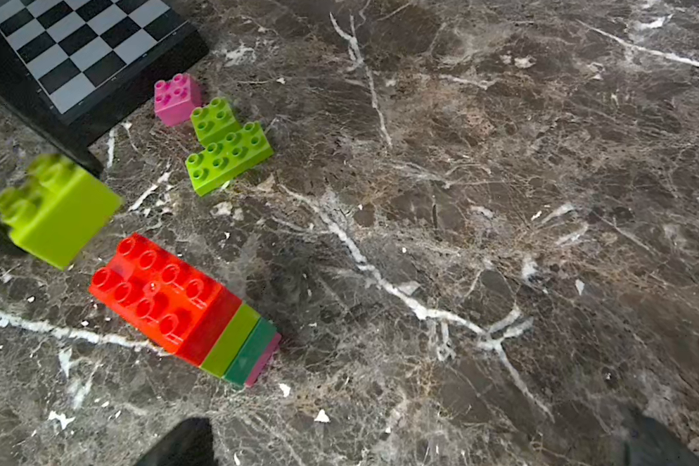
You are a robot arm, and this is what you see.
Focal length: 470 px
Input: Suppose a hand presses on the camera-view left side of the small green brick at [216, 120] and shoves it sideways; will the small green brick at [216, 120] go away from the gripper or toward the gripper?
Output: toward the gripper
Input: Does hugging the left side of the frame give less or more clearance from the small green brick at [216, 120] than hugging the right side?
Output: less
